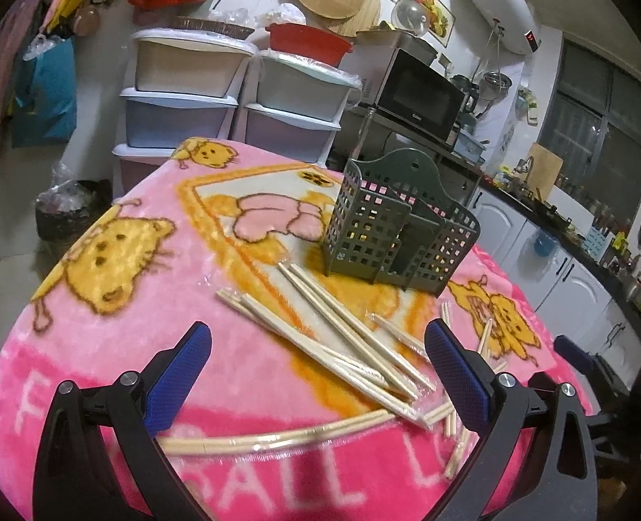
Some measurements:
Who is nearer to the camera, point 345,259 or point 197,359?
a. point 345,259
b. point 197,359
Answer: b
What depth would a depth sensor at the camera report for point 232,106?
a. 31.9 cm
b. 60.0 cm
Answer: b
What depth would a depth sensor at the camera report for point 97,234?
a. 10.5 cm
b. 5.3 cm
c. 2.7 cm
d. 21.0 cm
Answer: d
Which sits further from the lens, point 465,205 or point 263,227?
a. point 263,227
b. point 465,205
Answer: b
Is it more than 5 cm from the camera to point 461,355?
a. Yes
b. No
Answer: a
